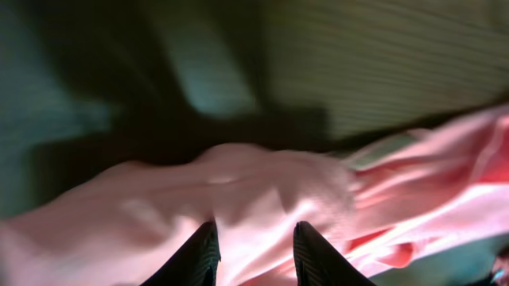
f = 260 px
Operator: How far is it from the fingertips to the pink cloth at x=400, y=210? I need it in millimetres. Just the number.
Robot: 119
